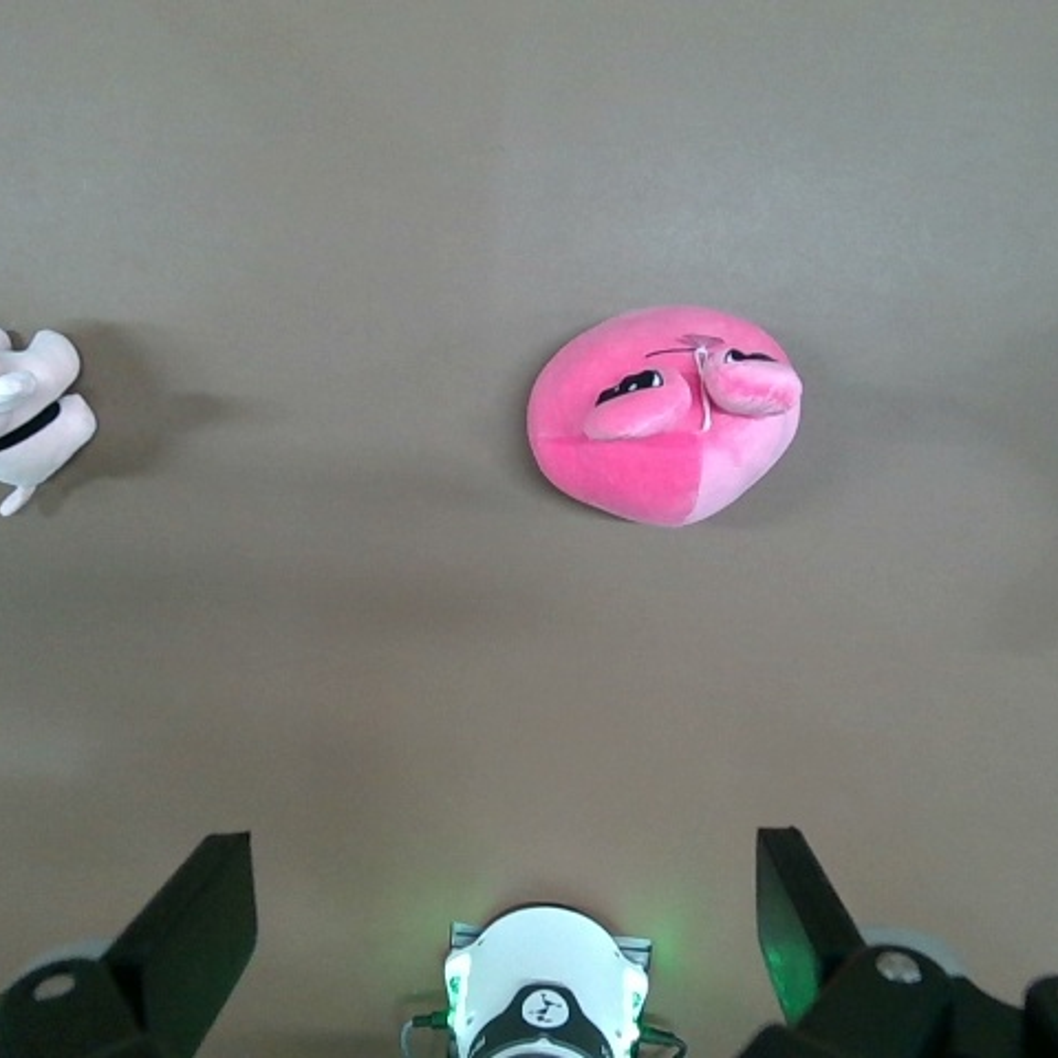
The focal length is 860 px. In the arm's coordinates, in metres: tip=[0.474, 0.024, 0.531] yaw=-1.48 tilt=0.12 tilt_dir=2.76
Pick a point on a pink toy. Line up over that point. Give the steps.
Pink toy: pixel (662, 408)
Where the gripper would land: (573, 481)
Error right in the picture ~ 0.054 m
Error up in the picture ~ 0.055 m
Picture right, in the arm's axes = (cos(yaw), sin(yaw)) = (cos(-1.48), sin(-1.48)) = (0.091, -0.996)
Picture up, in the arm's axes = (-sin(yaw), cos(yaw)) = (0.996, 0.091)
Move = error right * picture right + error up * picture up = 0.054 * (0.091, -0.996) + 0.055 * (0.996, 0.091) = (0.060, -0.049) m
New position = tip + move = (0.474, 0.024) + (0.060, -0.049) = (0.534, -0.025) m
Distance to move = sqrt(0.060**2 + (-0.049)**2) = 0.077 m
Lined up to begin with (within 0.02 m)? 0.077 >= 0.02, so no
